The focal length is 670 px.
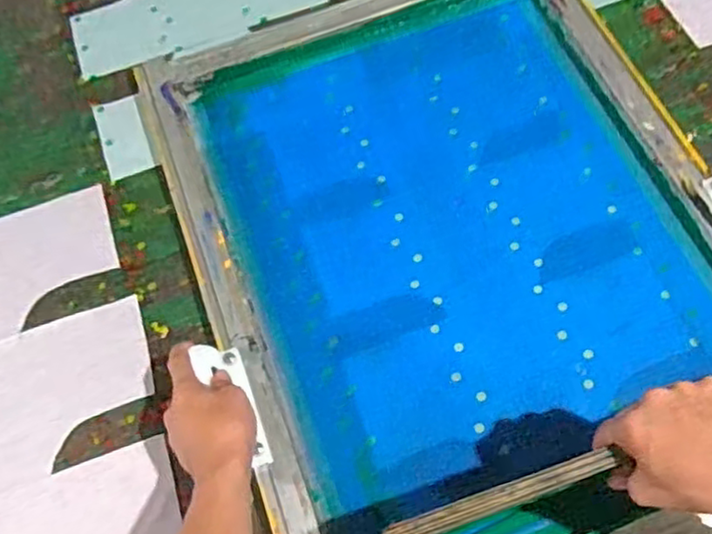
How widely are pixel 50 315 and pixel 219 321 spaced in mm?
207

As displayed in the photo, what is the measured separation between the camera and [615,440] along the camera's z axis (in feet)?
1.421

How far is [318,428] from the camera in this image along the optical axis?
0.618m

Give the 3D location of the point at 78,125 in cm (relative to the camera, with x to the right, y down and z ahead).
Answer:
(-33.4, -16.4, 90.4)

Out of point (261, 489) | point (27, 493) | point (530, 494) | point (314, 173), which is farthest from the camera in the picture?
point (314, 173)

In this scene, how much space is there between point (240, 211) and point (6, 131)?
0.358 meters

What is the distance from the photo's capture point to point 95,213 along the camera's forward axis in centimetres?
81.6

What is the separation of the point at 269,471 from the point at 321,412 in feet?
0.243

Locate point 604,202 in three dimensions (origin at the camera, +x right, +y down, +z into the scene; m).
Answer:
(0.267, -0.066, 0.703)

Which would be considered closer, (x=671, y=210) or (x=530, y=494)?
(x=530, y=494)

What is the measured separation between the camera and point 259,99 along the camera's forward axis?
0.853m

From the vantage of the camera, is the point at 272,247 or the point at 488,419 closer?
the point at 488,419

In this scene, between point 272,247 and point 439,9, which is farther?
point 439,9

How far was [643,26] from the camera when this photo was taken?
0.822 meters

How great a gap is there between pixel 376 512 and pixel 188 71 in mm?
594

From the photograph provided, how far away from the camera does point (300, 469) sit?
59.1cm

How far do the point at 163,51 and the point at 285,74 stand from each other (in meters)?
0.171

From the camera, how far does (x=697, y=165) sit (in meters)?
0.685

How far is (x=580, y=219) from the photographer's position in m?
0.698

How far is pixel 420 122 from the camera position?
2.648 ft

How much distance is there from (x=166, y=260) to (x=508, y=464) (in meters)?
0.432

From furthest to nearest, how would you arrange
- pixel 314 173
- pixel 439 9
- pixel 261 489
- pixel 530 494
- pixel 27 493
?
pixel 439 9 > pixel 314 173 > pixel 27 493 > pixel 261 489 > pixel 530 494

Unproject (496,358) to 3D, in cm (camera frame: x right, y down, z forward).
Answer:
(14.0, 9.2, 64.1)
